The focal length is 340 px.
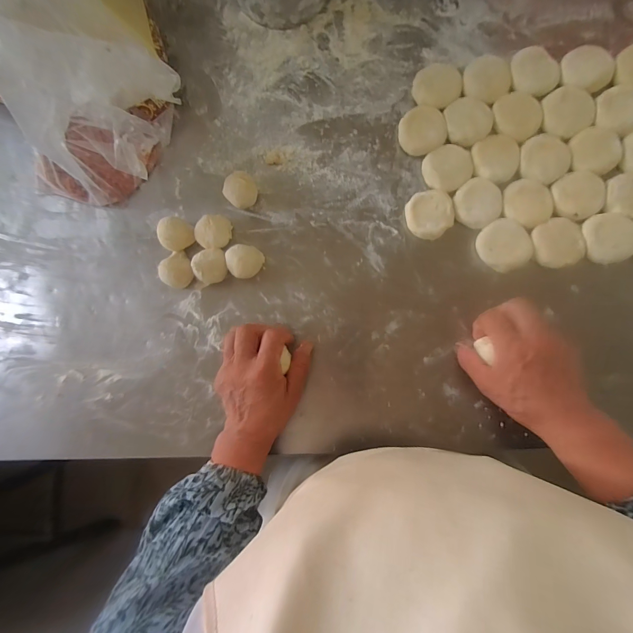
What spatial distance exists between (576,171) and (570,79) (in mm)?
115

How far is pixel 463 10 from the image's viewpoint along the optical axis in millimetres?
441

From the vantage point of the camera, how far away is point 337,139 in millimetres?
441

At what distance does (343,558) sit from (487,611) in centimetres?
7.8

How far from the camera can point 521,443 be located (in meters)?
0.392

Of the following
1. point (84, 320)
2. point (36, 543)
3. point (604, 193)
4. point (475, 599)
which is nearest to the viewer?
point (475, 599)

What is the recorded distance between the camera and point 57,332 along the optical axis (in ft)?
1.521

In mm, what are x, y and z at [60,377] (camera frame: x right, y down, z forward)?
(-343, 82, 450)

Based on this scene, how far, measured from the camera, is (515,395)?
0.334m

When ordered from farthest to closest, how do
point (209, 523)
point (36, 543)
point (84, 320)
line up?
point (36, 543), point (84, 320), point (209, 523)

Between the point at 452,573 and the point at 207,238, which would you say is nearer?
the point at 452,573

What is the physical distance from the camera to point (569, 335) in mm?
400

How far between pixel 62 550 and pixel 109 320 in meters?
1.115

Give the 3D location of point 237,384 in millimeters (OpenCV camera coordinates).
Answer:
(-88, 76, 376)

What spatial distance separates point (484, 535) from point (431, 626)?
5.8 centimetres

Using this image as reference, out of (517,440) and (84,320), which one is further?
(84,320)

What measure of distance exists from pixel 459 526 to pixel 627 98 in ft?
1.683

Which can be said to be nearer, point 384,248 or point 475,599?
point 475,599

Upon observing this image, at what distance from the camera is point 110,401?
43.8cm

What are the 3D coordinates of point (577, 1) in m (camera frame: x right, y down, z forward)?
(0.333, -0.402, 0.430)

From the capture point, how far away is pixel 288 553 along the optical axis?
213mm

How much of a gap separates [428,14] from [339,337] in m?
0.446

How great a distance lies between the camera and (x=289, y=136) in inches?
17.46
